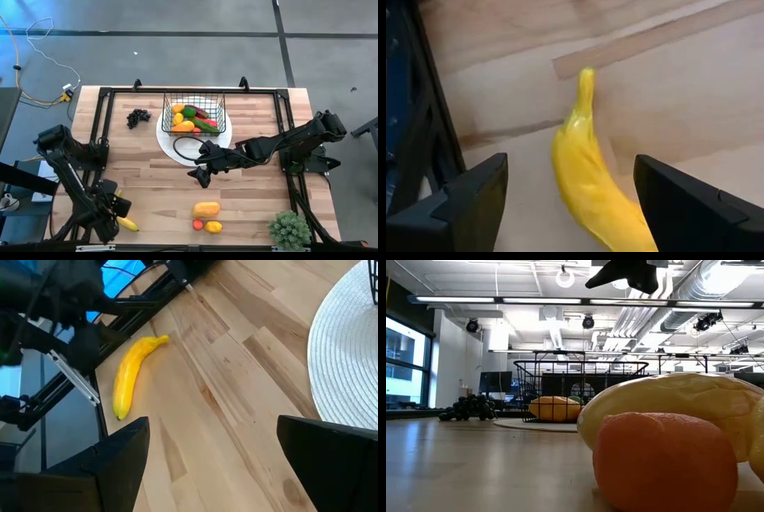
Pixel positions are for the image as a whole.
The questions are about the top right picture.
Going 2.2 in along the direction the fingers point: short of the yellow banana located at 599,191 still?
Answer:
No.
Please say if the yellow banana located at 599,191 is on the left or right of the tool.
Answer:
It's right for the yellow banana located at 599,191.
